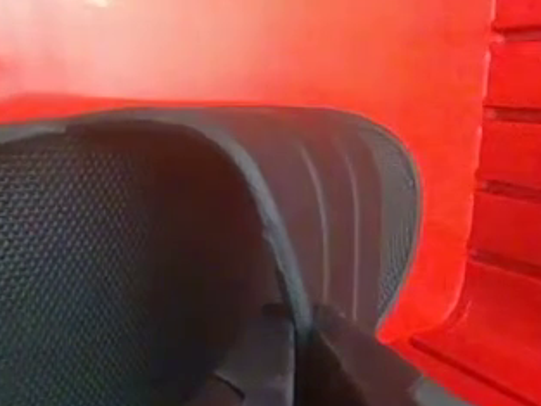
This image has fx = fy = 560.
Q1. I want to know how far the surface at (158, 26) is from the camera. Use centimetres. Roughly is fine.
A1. 18 centimetres

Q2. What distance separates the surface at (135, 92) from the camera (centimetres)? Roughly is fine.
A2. 18 centimetres

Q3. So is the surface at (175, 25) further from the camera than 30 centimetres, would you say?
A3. Nope

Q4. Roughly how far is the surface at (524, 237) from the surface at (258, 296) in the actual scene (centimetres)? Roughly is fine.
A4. 17 centimetres

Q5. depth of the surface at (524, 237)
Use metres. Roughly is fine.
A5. 0.26 metres

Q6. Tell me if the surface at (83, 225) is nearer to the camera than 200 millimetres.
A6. Yep

